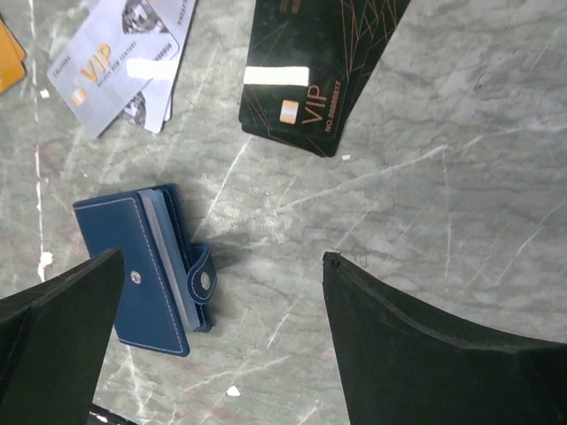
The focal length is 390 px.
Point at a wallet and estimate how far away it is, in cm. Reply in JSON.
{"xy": [146, 270], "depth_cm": 22.6}
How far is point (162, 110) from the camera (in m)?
0.23
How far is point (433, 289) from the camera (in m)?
0.20
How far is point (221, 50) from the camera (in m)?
0.21
